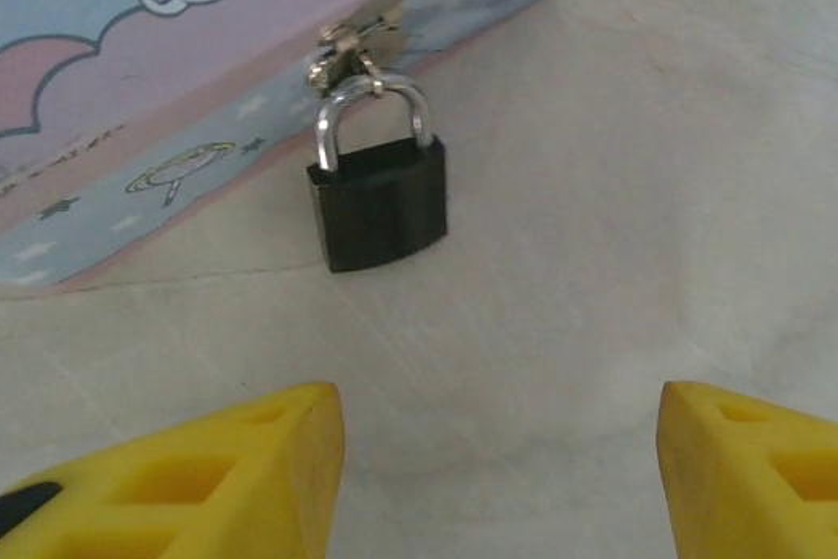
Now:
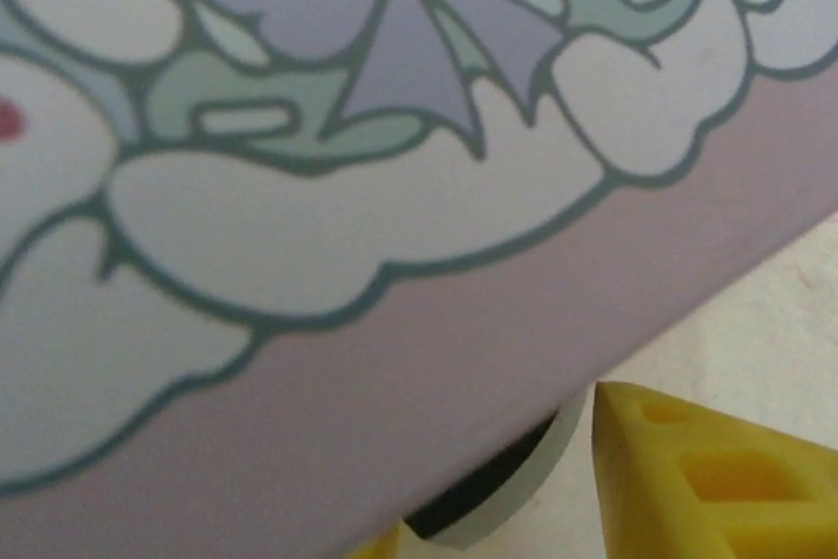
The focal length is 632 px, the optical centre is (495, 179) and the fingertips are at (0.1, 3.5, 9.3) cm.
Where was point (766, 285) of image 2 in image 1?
[624, 72]
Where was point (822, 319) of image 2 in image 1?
[677, 94]
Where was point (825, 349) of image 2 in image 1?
[679, 116]
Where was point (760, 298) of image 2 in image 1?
[619, 81]
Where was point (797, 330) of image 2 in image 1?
[652, 102]
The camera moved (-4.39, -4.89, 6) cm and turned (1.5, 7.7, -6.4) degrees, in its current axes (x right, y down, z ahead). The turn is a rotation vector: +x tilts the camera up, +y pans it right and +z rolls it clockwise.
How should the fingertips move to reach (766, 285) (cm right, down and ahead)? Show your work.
Match in image 1: (624, 72)
Lens distortion: small
Without the rotation = (624, 72) rotated by (-1.5, -7.7, 6.4) degrees = (547, 101)
Shift in x = 547 - 766 = -219 px
Pixels from centre = 547 - 495 = 52 px
Depth = (focal length * move right - pixels from centre * move ahead) / shift = (632 * (-4.39) - 52 * 6) / (-219) = (-2774.48 - 312) / (-219) = -3086.48 / (-219) = 14.1 cm
Right of the camera = (x - centre x) * depth / focal length = (766 - 495) * 14.1 / 632 = 6.0 cm
Down from the camera = (y - centre y) * depth / focal length = (285 - 179) * 14.1 / 632 = 2.4 cm
Offset = (right, down, depth) - fingertips = (6.0, 2.4, 14.1) - (0.1, 3.5, 9.3) = (5.9, -1.1, 4.8) cm
Would closing now pinch that exact spot? no
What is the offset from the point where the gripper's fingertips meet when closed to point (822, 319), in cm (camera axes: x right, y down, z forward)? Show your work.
Match in image 1: (677, 94)
Lens distortion: small
Without the rotation = (677, 94) rotated by (-1.5, -7.7, 6.4) degrees = (595, 129)
Shift in x = 595 - 822 = -227 px
Pixels from centre = 595 - 495 = 100 px
Depth = (focal length * move right - pixels from centre * move ahead) / shift = (632 * (-4.39) - 100 * 6) / (-227) = (-2774.48 - 600) / (-227) = -3374.48 / (-227) = 14.9 cm
Right of the camera = (x - centre x) * depth / focal length = (822 - 495) * 14.9 / 632 = 7.7 cm
Down from the camera = (y - centre y) * depth / focal length = (319 - 179) * 14.9 / 632 = 3.3 cm
Offset = (right, down, depth) - fingertips = (7.7, 3.3, 14.9) - (0.1, 3.5, 9.3) = (7.6, -0.2, 5.6) cm
Would closing now pinch that exact spot? no
